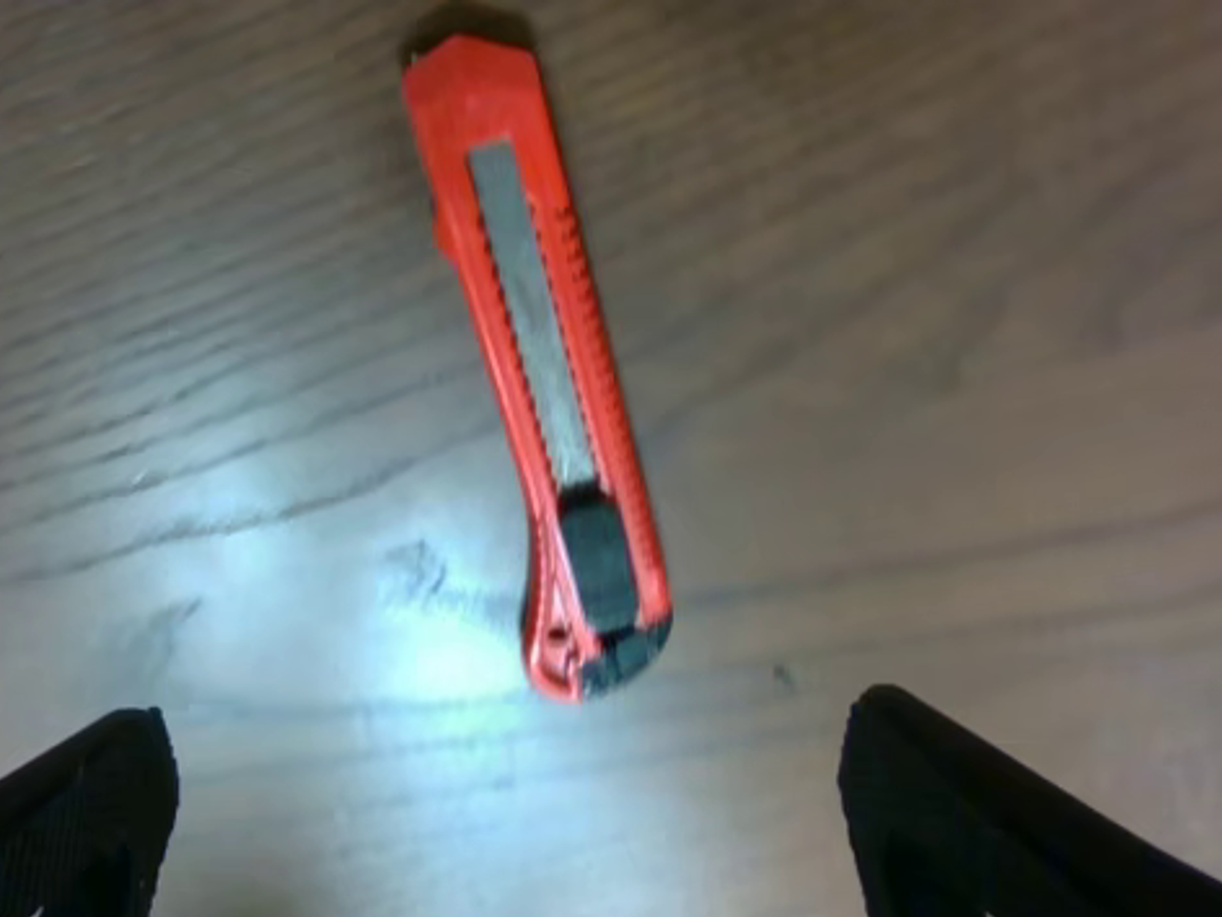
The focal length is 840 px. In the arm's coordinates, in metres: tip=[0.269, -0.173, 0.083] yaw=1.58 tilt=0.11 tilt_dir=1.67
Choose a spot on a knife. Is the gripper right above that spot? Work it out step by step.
Knife: pixel (539, 389)
Where the gripper would land: (446, 442)
Offset right in the picture ≈ 0.018 m
Offset up in the picture ≈ 0.015 m
Picture right, in the arm's axes = (cos(yaw), sin(yaw)) = (cos(1.58), sin(1.58)) = (-0.009, 1.000)
Picture up, in the arm's axes = (-sin(yaw), cos(yaw)) = (-1.000, -0.009)
Move = offset right × picture right + offset up × picture up = 0.018 × (-0.009, 1.000) + 0.015 × (-1.000, -0.009) = (-0.015, 0.018) m
Target = tip + move = (0.269, -0.173) + (-0.015, 0.018) = (0.254, -0.155) m
Distance to move = √((-0.015)² + 0.018²) = 0.023 m
Lined up (within 0.02 m)? 0.023 ≥ 0.02, so no
